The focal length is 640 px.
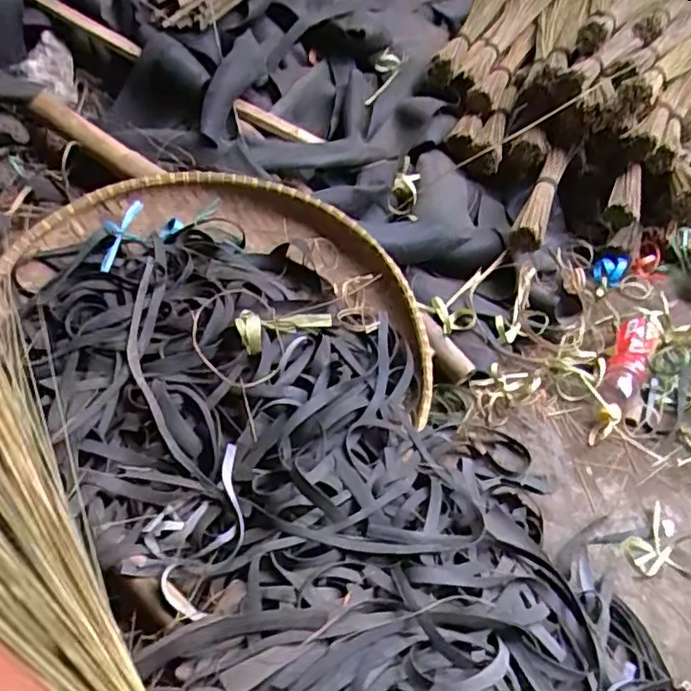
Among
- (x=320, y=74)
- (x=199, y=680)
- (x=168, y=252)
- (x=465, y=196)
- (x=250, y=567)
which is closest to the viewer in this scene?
(x=199, y=680)

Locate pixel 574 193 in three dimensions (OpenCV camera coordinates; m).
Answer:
(0.420, -0.278, 1.166)

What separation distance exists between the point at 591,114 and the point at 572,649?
78.6cm

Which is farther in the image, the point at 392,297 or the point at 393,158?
the point at 393,158

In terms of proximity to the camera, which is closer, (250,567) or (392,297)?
(250,567)

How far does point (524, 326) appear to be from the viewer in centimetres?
93.9

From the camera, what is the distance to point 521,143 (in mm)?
1073

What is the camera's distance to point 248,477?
2.324 ft

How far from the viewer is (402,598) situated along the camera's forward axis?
607 millimetres

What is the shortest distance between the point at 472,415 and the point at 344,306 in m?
0.23

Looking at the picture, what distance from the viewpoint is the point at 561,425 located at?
0.87 m

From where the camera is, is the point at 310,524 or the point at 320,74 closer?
the point at 310,524

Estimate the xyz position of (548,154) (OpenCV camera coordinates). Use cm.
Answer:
(34.0, -32.1, 106.9)

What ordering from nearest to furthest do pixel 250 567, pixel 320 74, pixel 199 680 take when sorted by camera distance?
1. pixel 199 680
2. pixel 250 567
3. pixel 320 74

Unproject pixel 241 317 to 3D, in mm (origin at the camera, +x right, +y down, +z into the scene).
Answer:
(-123, -33, 753)

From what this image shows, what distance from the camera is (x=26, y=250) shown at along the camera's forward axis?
0.79 meters

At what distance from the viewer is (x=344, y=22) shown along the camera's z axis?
1271 mm

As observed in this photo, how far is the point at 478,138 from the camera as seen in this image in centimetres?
108.0

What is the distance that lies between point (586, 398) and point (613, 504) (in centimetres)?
17.2

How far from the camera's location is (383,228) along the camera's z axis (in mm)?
946

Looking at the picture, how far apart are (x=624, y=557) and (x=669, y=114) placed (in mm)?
806

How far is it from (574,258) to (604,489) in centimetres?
41.5

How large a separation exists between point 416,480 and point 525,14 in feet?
3.69
